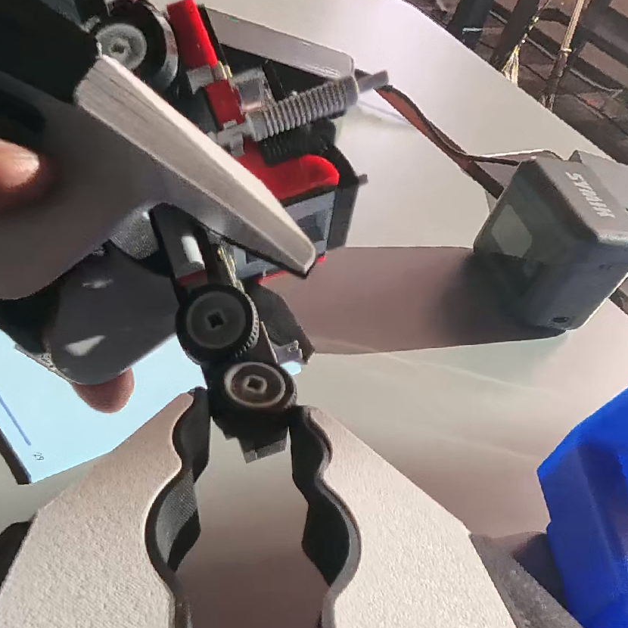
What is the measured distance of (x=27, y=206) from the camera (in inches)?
5.79

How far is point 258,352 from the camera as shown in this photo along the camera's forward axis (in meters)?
0.14

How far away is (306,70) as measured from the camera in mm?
460

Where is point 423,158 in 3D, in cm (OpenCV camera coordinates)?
(7.3, -9.8, 47.5)

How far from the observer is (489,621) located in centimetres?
7.5

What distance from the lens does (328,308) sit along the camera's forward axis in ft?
1.03

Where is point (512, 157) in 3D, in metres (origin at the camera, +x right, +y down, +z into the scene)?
(0.147, -0.107, 0.523)

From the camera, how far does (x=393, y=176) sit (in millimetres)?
441

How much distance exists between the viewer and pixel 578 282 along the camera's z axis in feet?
1.09

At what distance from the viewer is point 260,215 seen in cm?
14.6

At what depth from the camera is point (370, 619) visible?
0.07 m
